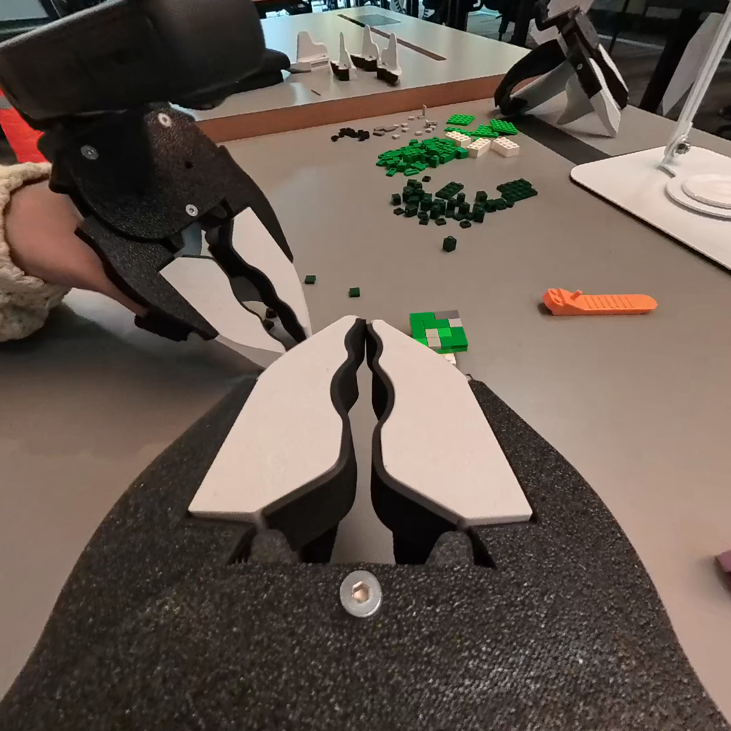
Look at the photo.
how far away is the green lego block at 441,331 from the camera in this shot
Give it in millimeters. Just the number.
222

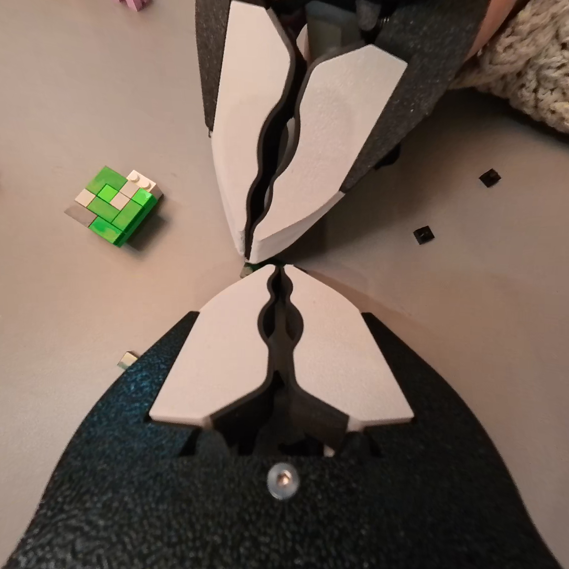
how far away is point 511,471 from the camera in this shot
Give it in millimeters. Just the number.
129

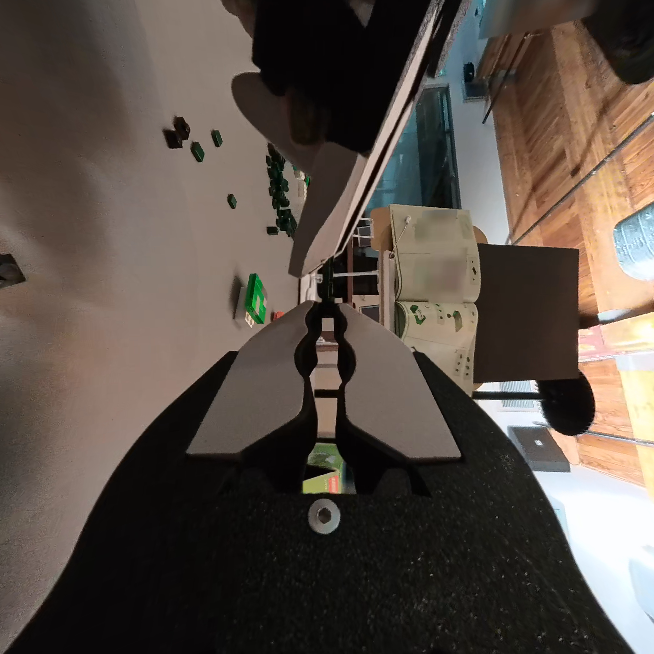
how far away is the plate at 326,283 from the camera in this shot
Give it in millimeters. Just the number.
130

